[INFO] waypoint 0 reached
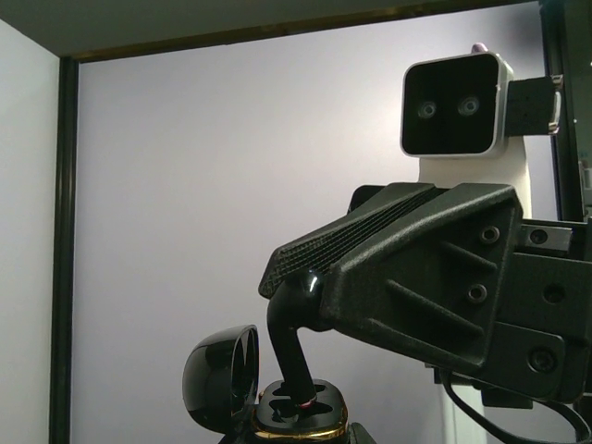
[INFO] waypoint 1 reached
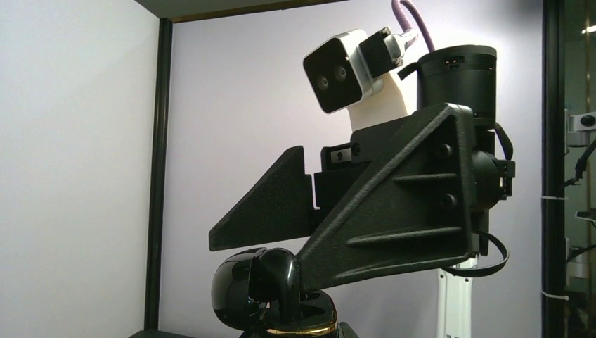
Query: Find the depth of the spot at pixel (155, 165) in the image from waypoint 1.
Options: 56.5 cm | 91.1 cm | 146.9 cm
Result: 91.1 cm
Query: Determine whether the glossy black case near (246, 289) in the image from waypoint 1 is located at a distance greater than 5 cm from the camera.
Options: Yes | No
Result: Yes
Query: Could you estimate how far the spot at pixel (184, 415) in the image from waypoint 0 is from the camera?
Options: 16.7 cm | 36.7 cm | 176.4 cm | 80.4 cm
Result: 80.4 cm
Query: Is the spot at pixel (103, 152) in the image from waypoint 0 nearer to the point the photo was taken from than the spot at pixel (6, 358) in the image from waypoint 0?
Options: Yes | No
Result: No
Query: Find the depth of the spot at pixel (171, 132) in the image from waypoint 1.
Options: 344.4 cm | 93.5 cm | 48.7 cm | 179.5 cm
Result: 93.5 cm
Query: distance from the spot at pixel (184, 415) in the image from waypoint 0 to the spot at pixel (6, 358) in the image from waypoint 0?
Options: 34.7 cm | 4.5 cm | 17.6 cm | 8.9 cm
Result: 34.7 cm
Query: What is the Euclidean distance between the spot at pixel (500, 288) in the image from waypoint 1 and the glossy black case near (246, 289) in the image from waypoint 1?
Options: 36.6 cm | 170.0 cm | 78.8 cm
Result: 78.8 cm
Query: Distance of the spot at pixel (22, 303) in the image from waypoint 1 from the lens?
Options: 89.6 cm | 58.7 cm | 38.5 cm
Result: 58.7 cm
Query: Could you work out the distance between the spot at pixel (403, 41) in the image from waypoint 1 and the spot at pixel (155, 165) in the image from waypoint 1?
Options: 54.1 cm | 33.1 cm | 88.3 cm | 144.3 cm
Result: 88.3 cm
